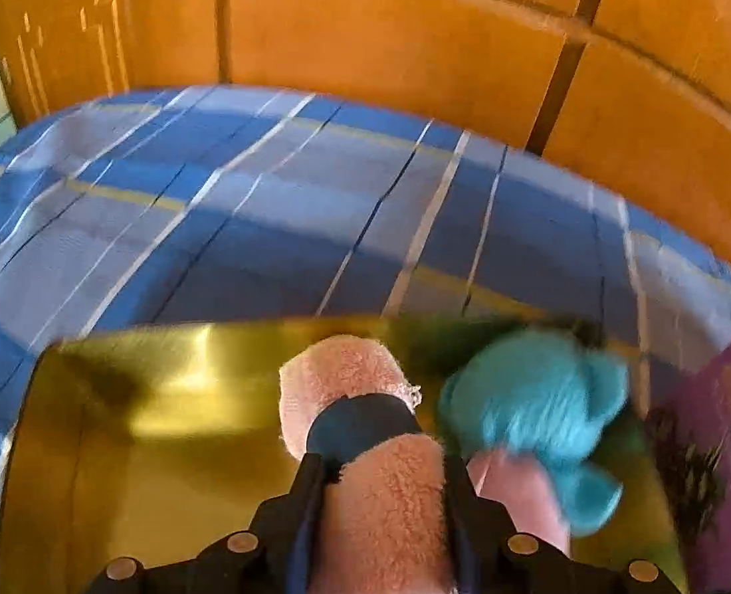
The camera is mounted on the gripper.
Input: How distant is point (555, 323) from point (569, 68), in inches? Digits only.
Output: 11.9
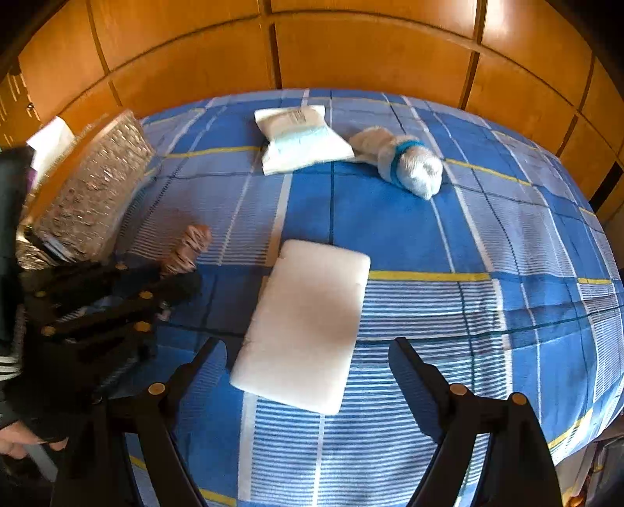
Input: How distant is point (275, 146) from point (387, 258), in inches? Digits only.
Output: 5.6
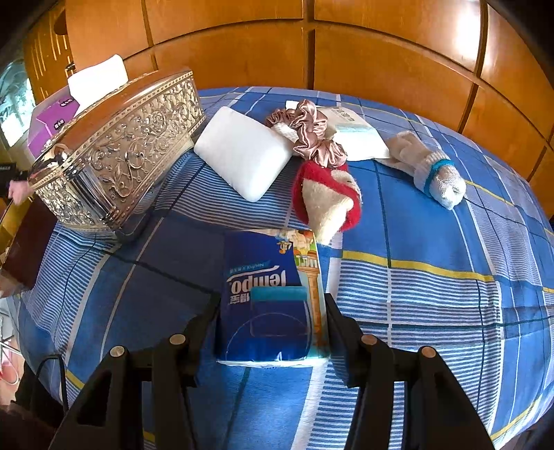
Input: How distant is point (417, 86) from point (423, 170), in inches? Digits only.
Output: 12.9
